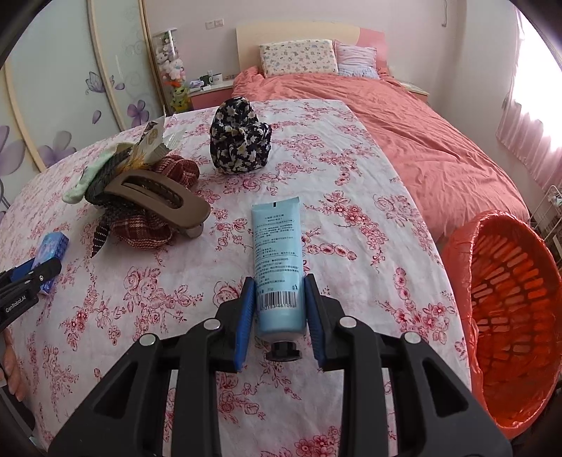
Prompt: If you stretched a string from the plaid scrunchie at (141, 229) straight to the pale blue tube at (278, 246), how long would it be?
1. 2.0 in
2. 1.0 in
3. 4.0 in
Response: 3. 4.0 in

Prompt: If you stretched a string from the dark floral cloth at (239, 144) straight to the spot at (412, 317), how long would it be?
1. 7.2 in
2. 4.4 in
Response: 1. 7.2 in

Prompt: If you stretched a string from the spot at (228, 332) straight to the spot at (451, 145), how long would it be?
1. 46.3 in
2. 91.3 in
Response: 1. 46.3 in

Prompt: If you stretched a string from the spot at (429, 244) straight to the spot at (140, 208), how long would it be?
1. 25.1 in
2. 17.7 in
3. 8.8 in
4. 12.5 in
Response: 3. 8.8 in

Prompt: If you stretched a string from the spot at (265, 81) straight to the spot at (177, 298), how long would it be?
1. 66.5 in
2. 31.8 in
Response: 1. 66.5 in

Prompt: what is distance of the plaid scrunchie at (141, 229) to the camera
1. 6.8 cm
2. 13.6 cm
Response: 2. 13.6 cm

